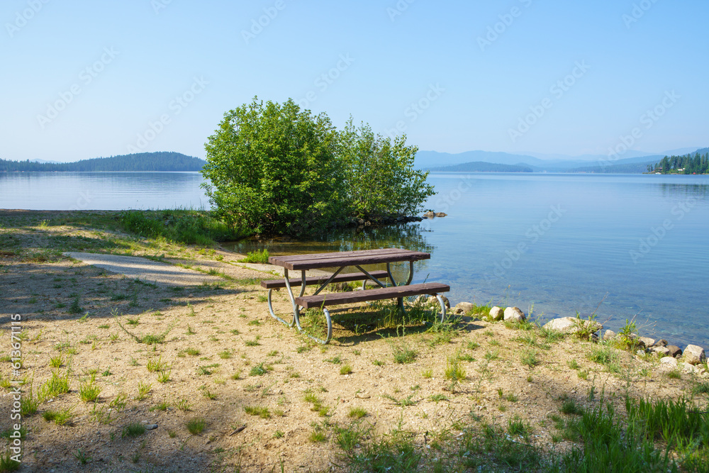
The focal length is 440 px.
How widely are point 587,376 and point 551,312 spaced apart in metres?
6.74

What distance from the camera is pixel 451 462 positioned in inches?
123

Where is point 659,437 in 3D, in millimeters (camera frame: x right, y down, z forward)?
(2404, 1581, 3430)

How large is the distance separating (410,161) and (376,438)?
30239 mm

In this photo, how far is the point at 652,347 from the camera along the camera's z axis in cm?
744

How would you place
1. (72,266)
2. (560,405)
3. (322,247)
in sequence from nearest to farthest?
1. (560,405)
2. (72,266)
3. (322,247)

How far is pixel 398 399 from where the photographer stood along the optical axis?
4148 mm

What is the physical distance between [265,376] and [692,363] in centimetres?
680

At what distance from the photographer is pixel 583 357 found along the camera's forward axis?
5.36 meters

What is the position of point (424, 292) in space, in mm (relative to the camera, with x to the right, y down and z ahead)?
(1044, 837, 6508)

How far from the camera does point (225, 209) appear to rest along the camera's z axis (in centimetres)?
2269

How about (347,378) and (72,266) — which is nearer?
(347,378)

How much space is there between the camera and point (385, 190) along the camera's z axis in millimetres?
32031

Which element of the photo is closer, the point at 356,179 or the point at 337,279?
the point at 337,279

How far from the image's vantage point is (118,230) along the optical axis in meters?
16.2

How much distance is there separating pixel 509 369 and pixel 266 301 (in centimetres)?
470

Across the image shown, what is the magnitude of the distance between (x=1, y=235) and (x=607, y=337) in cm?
1553

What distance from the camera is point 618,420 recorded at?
3432 mm

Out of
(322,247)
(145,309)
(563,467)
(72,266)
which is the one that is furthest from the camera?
(322,247)

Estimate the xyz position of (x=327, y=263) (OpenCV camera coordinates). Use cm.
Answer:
(-40, 39, 635)

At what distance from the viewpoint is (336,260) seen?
6.54m

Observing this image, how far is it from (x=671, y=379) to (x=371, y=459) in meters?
3.71

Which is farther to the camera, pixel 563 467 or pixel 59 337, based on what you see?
pixel 59 337
